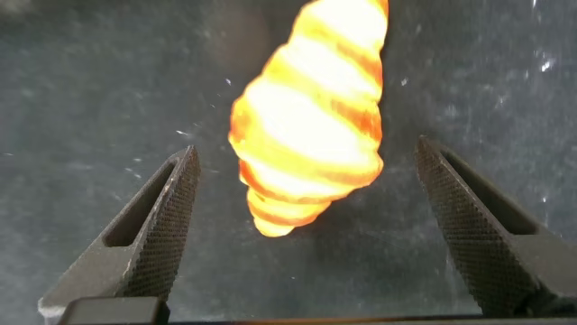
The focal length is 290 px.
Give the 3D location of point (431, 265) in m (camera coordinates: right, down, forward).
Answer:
(0.108, 0.076, 0.211)

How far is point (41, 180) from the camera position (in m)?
0.193

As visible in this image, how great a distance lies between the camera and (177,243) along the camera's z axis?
3.73 inches

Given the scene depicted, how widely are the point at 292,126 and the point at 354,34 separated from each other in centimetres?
5.0

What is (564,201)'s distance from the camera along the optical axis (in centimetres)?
19.1

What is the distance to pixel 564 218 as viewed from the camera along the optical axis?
0.195 metres

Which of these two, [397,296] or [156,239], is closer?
[156,239]

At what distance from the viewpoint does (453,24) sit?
15.7cm

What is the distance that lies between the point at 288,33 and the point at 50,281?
0.247 m

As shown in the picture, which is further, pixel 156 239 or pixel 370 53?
pixel 370 53

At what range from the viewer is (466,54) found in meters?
0.162

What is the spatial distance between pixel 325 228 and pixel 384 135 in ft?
0.244

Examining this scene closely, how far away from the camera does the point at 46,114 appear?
0.178m

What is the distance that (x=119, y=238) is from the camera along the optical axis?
0.251 feet

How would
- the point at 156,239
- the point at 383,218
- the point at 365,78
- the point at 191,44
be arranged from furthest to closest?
the point at 383,218, the point at 191,44, the point at 365,78, the point at 156,239

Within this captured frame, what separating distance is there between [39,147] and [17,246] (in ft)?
0.267

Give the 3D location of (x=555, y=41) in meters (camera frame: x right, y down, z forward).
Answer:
(0.150, -0.065, 0.159)

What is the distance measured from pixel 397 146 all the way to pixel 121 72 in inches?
6.77

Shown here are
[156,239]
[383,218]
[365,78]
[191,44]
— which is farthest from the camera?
[383,218]

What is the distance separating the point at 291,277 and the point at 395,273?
76 mm

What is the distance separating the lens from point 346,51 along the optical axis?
120 mm

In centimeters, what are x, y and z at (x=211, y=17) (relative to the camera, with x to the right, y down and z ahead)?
(-3.9, -7.8, 15.8)
